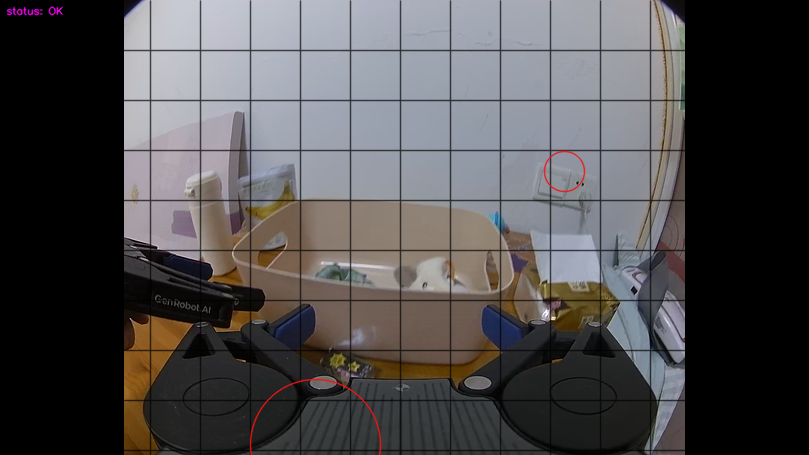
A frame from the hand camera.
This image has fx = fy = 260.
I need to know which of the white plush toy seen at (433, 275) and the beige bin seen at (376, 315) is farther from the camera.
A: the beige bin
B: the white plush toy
B
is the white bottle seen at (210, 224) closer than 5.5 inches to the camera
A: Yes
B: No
B
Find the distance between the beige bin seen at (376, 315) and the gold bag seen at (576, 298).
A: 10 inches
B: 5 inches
A
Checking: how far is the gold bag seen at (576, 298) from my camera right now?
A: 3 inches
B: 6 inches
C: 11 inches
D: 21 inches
C
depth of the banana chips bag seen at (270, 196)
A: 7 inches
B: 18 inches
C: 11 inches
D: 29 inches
B
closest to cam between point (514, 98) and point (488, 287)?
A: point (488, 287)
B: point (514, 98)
A
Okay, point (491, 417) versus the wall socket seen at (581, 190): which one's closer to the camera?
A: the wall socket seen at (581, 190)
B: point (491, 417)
B
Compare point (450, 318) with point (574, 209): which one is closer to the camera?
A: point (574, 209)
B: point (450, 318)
B
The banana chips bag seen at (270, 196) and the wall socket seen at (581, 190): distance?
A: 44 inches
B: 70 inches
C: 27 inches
C
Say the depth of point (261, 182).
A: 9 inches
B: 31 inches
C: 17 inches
C
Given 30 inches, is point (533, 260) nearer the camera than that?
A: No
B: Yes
B
